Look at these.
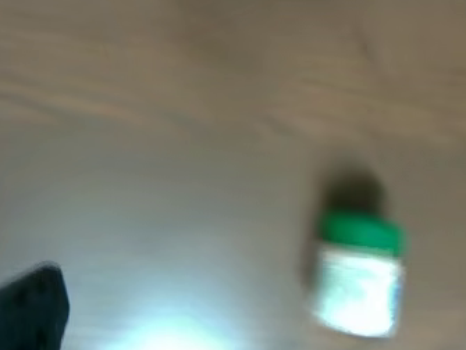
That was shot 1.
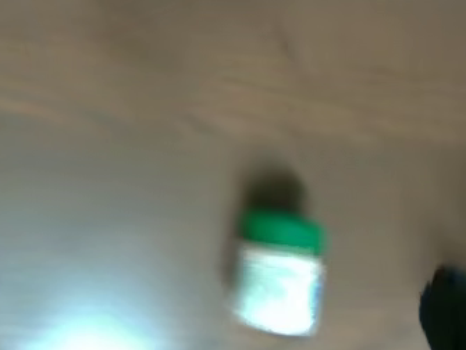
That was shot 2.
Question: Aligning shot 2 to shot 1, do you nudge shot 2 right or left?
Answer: right

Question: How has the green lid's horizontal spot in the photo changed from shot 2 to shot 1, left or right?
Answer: right

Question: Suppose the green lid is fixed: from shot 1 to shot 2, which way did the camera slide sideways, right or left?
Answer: right

